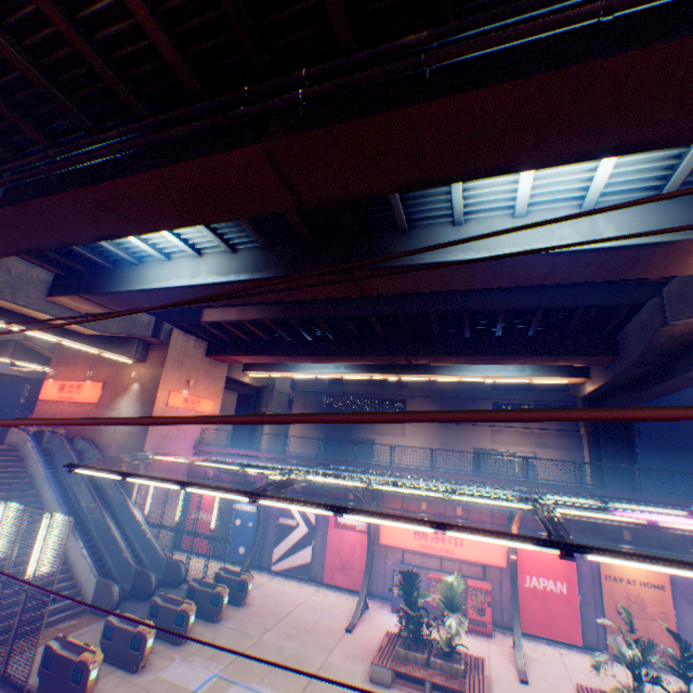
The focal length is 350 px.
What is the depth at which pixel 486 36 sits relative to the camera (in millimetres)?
6047

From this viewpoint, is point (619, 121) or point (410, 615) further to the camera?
point (410, 615)

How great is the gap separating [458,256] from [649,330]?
35.5ft

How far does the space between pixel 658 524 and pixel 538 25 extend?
10.9m

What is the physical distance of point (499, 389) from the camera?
39.6 metres

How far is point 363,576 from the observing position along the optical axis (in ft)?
59.9

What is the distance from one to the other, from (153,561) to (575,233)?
24.9 metres

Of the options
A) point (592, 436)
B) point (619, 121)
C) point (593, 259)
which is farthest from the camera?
point (592, 436)

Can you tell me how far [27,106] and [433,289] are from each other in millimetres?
12784

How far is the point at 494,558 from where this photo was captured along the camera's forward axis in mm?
17828

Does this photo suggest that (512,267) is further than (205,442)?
No

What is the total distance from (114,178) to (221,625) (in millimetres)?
17666

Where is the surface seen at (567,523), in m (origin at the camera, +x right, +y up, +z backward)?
(11.14, -8.91, -17.44)

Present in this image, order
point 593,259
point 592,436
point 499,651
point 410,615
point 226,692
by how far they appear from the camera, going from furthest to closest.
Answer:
point 592,436, point 499,651, point 410,615, point 226,692, point 593,259

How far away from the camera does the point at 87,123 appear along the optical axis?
8734 millimetres

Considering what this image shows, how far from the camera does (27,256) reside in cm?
1622

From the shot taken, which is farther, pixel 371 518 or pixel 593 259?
pixel 593 259

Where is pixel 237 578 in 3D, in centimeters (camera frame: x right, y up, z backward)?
(-550, -1173, -1750)

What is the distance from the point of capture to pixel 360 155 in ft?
23.9

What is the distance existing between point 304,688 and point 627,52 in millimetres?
18135

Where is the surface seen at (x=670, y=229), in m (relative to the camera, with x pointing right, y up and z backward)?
(2.33, 0.84, -2.49)

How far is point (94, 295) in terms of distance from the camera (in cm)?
1673

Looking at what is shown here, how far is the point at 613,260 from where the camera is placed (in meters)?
10.1
